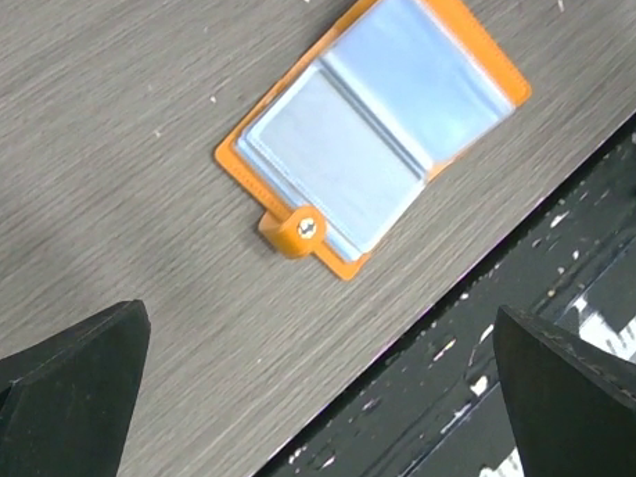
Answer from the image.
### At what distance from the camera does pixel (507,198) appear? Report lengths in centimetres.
38.7 centimetres

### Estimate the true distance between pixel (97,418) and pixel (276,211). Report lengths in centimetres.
21.2 centimetres

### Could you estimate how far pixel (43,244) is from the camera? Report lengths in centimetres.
28.6 centimetres

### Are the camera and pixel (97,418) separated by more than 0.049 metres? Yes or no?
yes

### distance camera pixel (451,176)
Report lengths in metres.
0.370 metres

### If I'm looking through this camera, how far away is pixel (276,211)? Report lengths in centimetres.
32.2 centimetres

